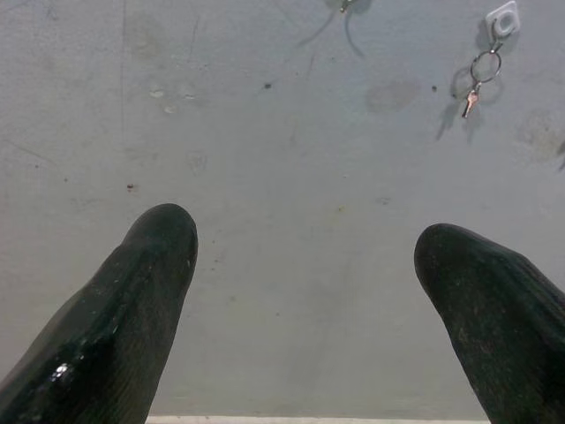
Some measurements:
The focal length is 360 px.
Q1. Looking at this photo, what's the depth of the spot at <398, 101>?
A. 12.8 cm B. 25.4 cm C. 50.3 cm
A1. C. 50.3 cm

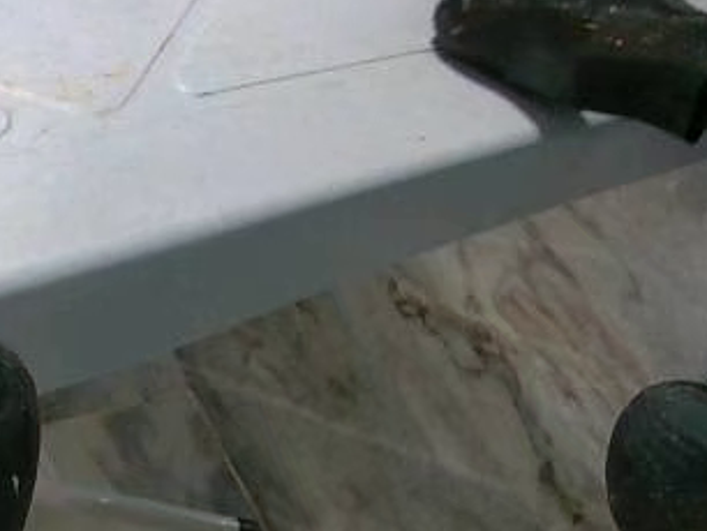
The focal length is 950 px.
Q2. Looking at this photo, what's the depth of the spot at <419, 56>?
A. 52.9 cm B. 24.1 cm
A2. B. 24.1 cm

